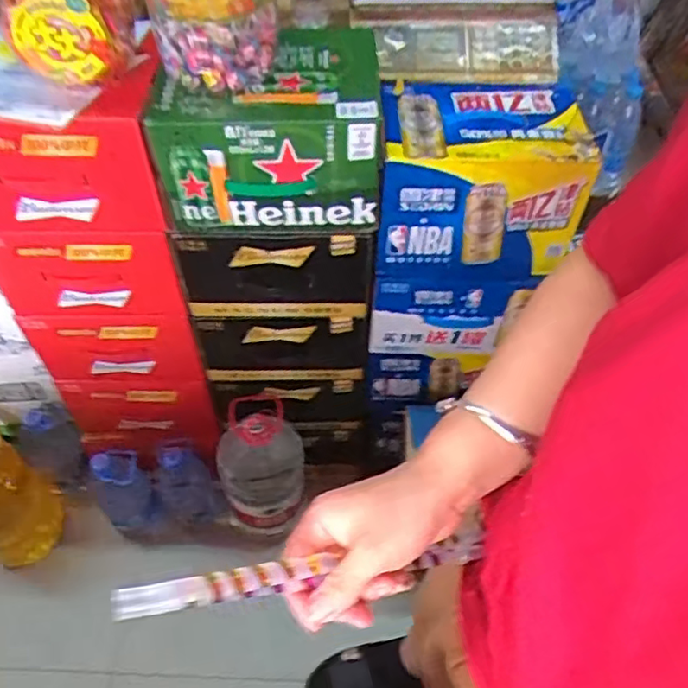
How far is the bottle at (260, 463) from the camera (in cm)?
120.8
